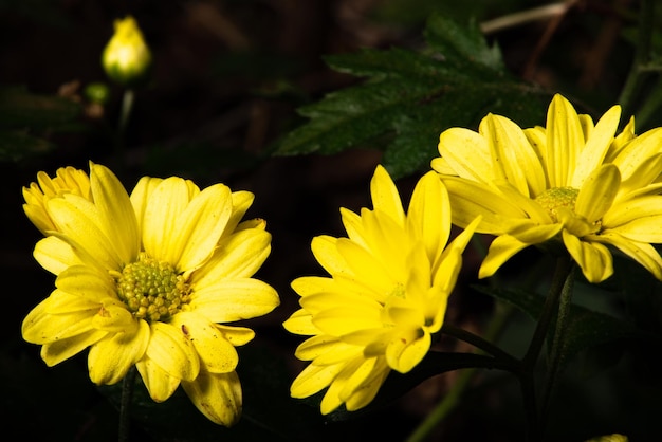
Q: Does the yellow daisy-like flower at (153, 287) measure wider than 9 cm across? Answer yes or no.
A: No
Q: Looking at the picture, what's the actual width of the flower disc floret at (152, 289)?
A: Approx. 1.4 cm
